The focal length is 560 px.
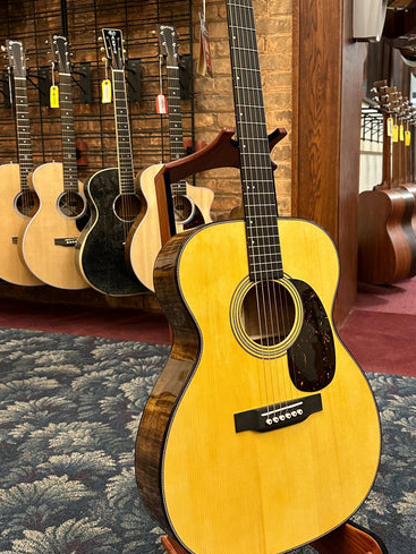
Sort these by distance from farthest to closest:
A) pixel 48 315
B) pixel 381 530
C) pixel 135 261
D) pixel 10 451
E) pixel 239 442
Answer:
pixel 48 315 > pixel 135 261 > pixel 10 451 > pixel 381 530 > pixel 239 442

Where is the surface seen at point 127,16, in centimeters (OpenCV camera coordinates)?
(-43, -139, 298)

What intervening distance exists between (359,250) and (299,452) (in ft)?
8.42

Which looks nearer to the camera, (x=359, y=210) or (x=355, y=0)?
(x=355, y=0)

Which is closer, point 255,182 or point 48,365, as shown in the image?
point 255,182

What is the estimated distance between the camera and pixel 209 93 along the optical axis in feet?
9.37

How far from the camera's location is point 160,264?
1.05 m

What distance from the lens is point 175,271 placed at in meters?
0.98

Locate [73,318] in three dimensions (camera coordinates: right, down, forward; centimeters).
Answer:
(-75, 23, 319)

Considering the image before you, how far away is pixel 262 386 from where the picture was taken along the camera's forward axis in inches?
40.5

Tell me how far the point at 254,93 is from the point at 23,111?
7.39ft

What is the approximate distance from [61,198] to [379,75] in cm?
307

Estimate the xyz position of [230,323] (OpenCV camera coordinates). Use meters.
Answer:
(0.04, 0.08, 1.02)

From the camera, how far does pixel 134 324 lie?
9.97 ft

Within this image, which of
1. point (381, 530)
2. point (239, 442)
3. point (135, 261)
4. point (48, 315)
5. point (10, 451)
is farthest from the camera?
point (48, 315)

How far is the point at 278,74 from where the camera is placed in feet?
8.53

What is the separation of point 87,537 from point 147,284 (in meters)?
1.53

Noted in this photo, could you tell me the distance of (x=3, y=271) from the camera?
3077 millimetres

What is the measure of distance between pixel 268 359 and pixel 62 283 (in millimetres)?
2182

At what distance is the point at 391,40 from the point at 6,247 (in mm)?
2885

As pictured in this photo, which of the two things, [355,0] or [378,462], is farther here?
[355,0]

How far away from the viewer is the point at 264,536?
3.31ft

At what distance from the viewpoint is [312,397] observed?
3.50 ft
